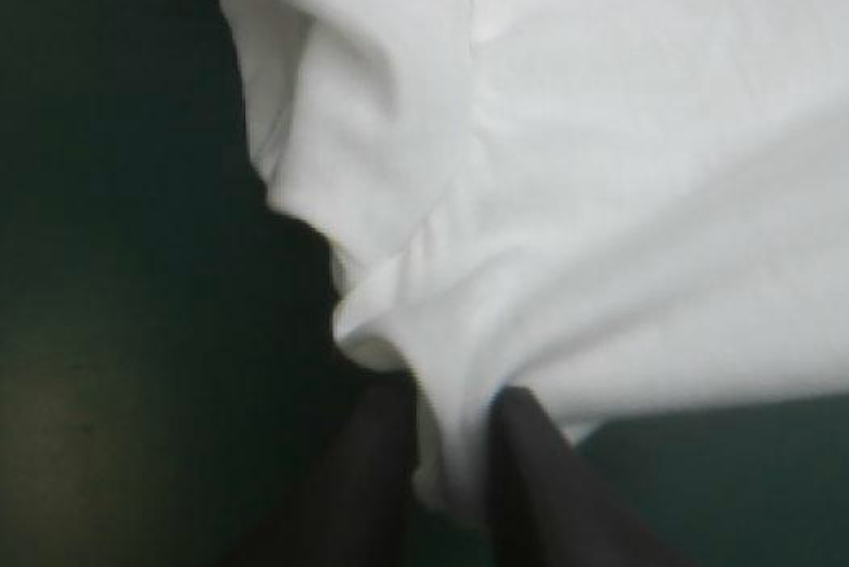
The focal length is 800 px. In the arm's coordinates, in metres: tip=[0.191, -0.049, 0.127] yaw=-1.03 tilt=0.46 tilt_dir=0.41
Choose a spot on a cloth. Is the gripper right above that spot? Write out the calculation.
Cloth: at (622, 146)
Where the gripper would land: (438, 405)
Offset right in the image ≈ 0.035 m
Offset up in the image ≈ 0.050 m
Image right, in the arm's axes = (cos(yaw), sin(yaw)) = (cos(-1.03), sin(-1.03)) = (0.515, -0.857)
Image up, in the arm's axes = (-sin(yaw), cos(yaw)) = (0.857, 0.515)
Move = offset right * image right + offset up * image up = 0.035 * (0.515, -0.857) + 0.050 * (0.857, 0.515) = (0.061, -0.004) m
New position = tip + move = (0.191, -0.049) + (0.061, -0.004) = (0.252, -0.053) m
Distance to move = sqrt(0.061^2 + (-0.004)^2) = 0.061 m
Lined up (within 0.02 m)? 0.061 >= 0.02, so no
